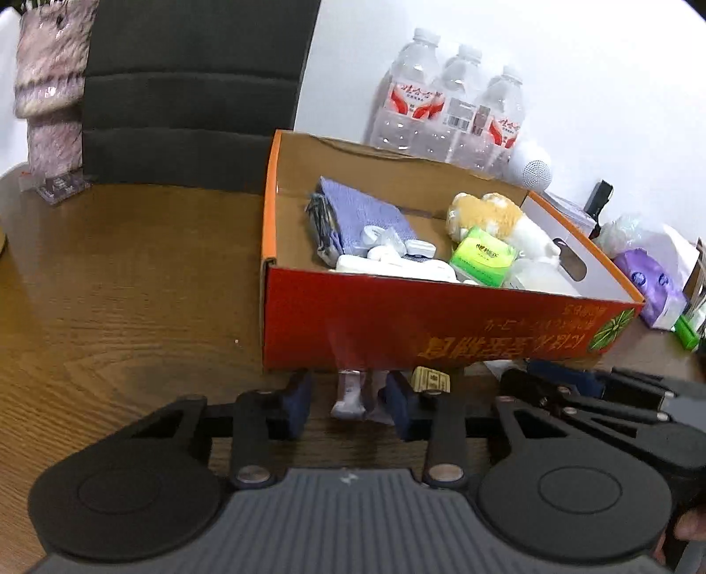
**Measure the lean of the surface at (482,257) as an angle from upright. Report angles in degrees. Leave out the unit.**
78

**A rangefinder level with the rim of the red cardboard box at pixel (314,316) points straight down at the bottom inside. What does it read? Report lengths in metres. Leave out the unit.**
0.070

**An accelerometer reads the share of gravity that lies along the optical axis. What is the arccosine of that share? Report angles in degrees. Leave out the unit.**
53

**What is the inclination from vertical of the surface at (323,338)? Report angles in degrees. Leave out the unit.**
3

